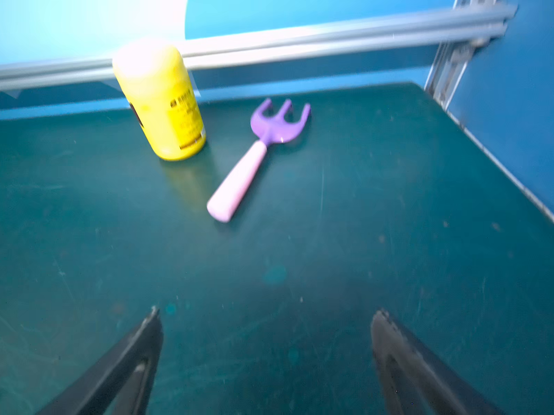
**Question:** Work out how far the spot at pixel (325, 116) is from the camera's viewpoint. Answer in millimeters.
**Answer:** about 361 mm

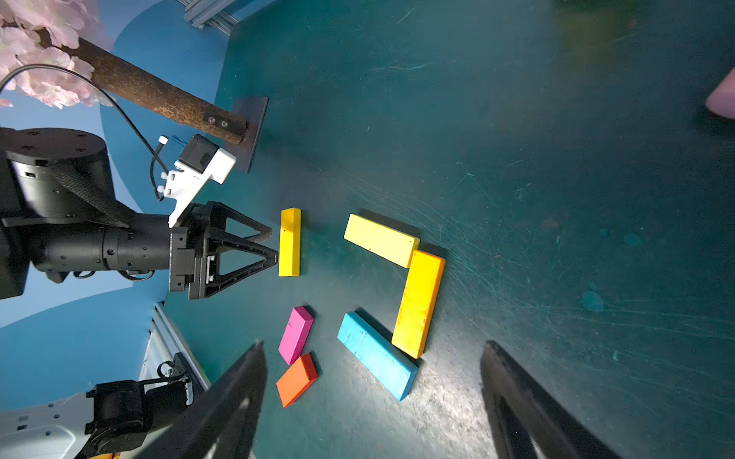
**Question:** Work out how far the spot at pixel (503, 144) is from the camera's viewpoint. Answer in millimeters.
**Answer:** about 228 mm

